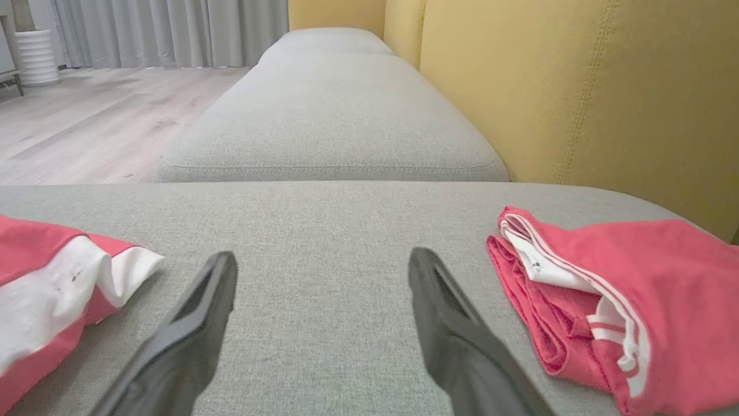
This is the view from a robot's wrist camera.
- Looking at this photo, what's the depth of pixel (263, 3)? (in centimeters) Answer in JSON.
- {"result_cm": 333.0}
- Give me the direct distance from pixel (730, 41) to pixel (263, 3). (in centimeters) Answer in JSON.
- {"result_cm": 337.1}
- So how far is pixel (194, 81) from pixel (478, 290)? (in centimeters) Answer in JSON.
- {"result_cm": 308.1}
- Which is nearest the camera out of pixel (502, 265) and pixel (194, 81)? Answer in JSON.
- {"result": "pixel (502, 265)"}
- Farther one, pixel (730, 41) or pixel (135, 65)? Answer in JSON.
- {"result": "pixel (135, 65)"}
